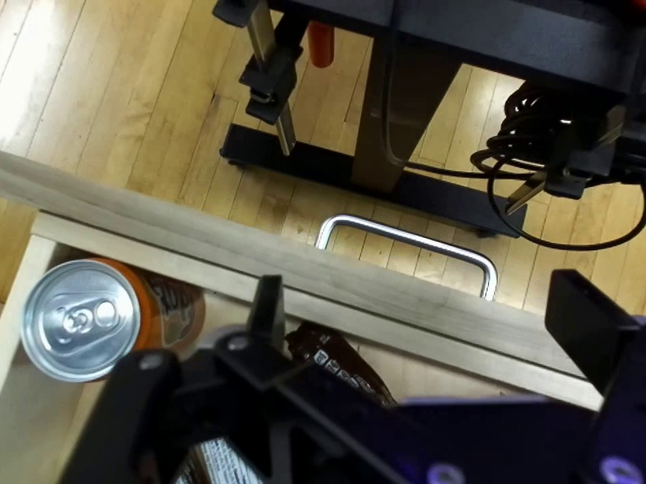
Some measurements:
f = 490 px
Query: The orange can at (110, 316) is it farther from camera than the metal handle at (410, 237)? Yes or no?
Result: No
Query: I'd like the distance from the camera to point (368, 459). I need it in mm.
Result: The picture puts point (368, 459) at a depth of 73 mm.
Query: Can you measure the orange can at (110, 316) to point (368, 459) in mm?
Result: The real-world distance between the orange can at (110, 316) and point (368, 459) is approximately 180 mm.
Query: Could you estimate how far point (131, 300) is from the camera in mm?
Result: The z-distance from the camera to point (131, 300) is 222 mm.
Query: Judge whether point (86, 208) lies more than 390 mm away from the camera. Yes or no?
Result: No
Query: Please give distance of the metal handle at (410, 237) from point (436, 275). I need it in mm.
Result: As the crow flies, the metal handle at (410, 237) to point (436, 275) is 757 mm.
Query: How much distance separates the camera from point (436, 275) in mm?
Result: From the lens, point (436, 275) is about 1023 mm away.
